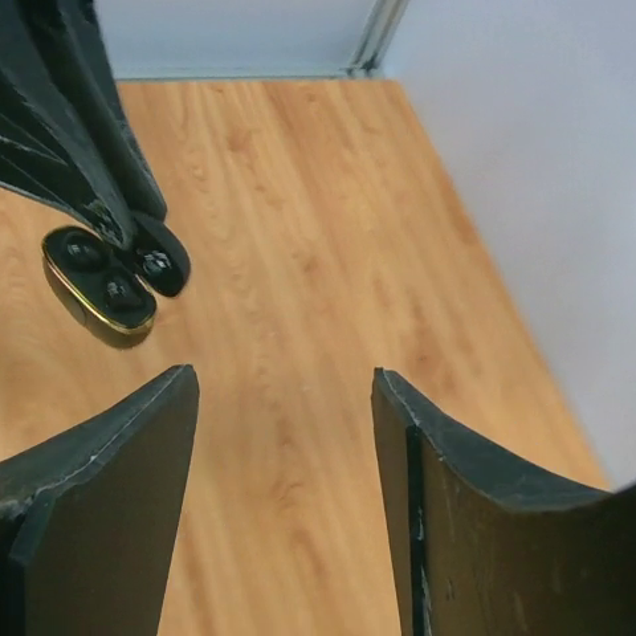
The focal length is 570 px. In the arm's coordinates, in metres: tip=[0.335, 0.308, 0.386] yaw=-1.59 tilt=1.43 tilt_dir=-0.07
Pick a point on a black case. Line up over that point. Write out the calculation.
Black case: pixel (98, 285)
Where the gripper would land: (147, 564)
Error right in the picture ~ -0.055 m
Error up in the picture ~ 0.057 m
Picture right, in the arm's axes = (cos(yaw), sin(yaw)) = (cos(-1.59), sin(-1.59)) = (-0.019, -1.000)
Picture up, in the arm's axes = (-sin(yaw), cos(yaw)) = (1.000, -0.019)
Move = error right * picture right + error up * picture up = -0.055 * (-0.019, -1.000) + 0.057 * (1.000, -0.019) = (0.058, 0.054) m
New position = tip + move = (0.335, 0.308) + (0.058, 0.054) = (0.393, 0.362) m
Length of the move = sqrt(0.058**2 + 0.054**2) = 0.079 m
Lined up before moving (within 0.02 m)? 0.079 >= 0.02, so no
